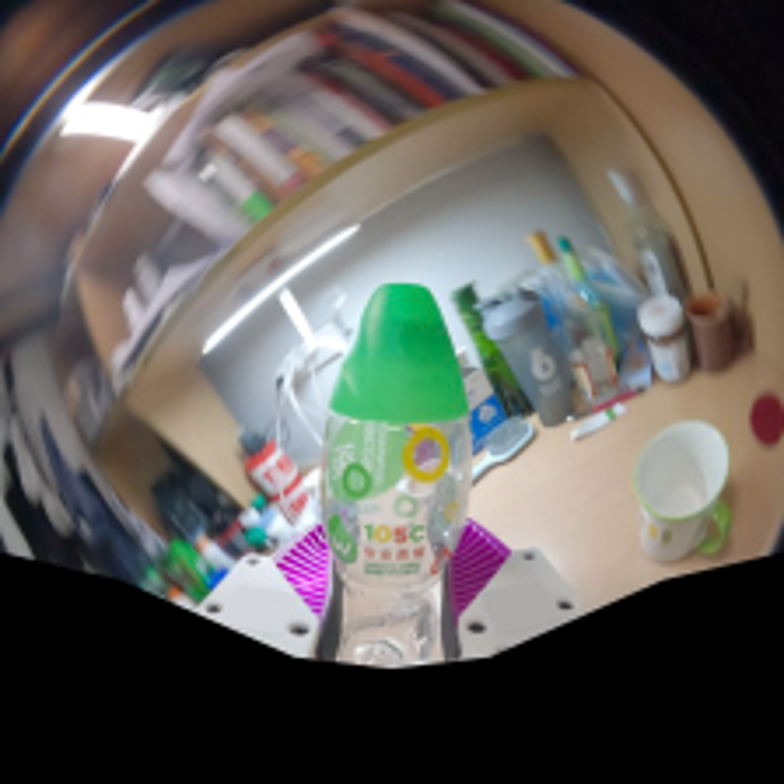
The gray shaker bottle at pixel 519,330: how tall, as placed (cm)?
Around 19.9 centimetres.
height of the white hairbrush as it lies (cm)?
Around 2.7 centimetres.
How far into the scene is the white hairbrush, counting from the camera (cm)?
Around 45.2 centimetres.
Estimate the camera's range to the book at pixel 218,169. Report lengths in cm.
Around 30.3 centimetres.
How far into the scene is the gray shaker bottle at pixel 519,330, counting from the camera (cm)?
Around 38.2 centimetres.
